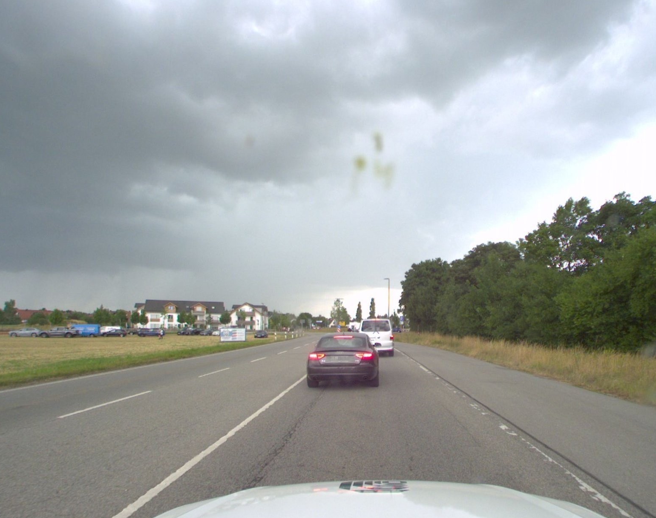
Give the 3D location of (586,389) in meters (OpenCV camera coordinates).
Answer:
(6.81, 3.33, 9.84)

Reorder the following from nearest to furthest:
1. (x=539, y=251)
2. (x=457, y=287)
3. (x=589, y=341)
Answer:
(x=589, y=341), (x=539, y=251), (x=457, y=287)

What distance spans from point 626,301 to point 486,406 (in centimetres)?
1701

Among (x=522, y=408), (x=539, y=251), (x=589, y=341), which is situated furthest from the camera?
(x=539, y=251)

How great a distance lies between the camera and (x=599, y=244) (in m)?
33.6

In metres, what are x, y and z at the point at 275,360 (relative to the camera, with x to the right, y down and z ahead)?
(-2.47, 4.86, 19.79)

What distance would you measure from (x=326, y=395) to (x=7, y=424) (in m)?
5.61

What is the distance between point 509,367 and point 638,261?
6388 millimetres

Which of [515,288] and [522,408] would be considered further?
[515,288]

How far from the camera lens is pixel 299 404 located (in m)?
8.04

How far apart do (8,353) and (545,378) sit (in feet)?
143

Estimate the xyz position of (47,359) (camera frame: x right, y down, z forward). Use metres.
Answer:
(-19.44, 7.13, 30.28)

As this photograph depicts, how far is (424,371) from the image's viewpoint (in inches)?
524

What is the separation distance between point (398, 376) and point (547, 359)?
7002 millimetres

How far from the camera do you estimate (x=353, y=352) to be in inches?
376

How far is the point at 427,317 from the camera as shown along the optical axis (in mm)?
53690

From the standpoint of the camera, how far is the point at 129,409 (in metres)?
7.98

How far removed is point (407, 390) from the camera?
927 centimetres

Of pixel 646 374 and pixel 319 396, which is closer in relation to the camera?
pixel 319 396

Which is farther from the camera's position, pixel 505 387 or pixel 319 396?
pixel 505 387

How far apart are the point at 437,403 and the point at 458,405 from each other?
0.42 metres

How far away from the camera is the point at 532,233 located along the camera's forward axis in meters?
36.8

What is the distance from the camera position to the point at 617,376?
32.9ft
